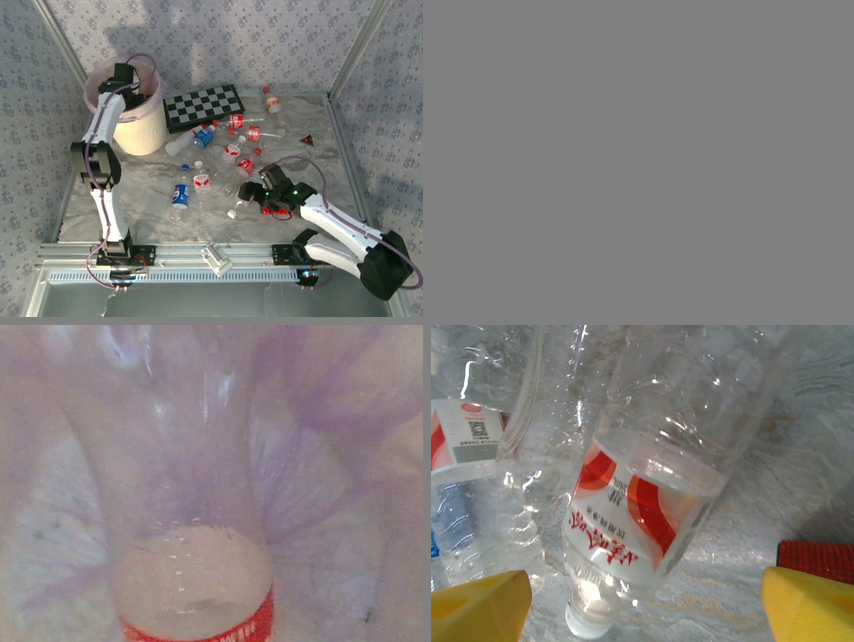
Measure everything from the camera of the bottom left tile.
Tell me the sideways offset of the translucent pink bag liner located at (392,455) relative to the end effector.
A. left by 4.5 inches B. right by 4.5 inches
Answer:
B.
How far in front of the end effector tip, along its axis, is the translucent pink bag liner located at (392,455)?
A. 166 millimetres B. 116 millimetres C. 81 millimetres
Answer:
A.
